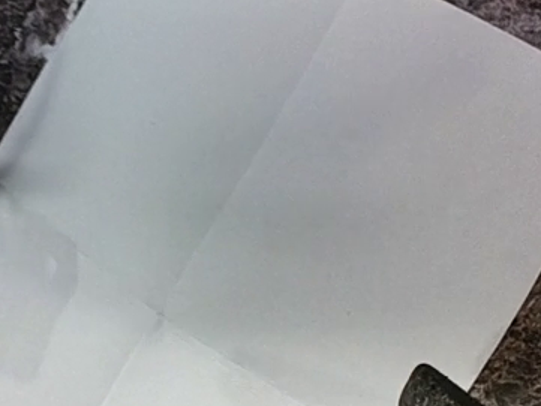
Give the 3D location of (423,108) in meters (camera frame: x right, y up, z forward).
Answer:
(0.047, 0.028, 0.152)

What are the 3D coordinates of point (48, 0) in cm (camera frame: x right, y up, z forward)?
(-9.0, 8.3, 18.6)

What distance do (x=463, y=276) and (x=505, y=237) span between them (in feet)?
0.056

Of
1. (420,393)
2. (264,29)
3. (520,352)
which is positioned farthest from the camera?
(264,29)

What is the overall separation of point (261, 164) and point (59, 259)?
0.280ft

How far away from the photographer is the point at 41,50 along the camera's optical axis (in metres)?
0.186

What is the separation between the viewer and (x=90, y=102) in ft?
0.589

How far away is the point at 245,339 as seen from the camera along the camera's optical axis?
0.164 metres

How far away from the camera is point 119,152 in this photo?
0.577ft

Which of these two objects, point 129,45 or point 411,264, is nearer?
point 411,264

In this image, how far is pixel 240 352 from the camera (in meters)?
0.164

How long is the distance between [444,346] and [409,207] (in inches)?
1.73

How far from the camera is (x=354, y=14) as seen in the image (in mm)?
157

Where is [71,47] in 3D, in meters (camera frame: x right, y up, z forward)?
(-0.077, 0.060, 0.183)

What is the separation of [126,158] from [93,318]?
0.198 feet

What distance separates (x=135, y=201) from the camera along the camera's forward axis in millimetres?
174

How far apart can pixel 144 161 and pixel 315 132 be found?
0.060 metres

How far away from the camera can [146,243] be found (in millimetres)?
173

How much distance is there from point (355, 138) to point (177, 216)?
2.51 inches

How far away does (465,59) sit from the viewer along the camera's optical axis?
5.84 inches

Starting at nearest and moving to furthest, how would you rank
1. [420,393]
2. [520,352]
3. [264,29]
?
[420,393]
[520,352]
[264,29]

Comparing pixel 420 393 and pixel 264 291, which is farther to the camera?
pixel 264 291

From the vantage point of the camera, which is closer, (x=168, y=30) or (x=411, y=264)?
(x=411, y=264)
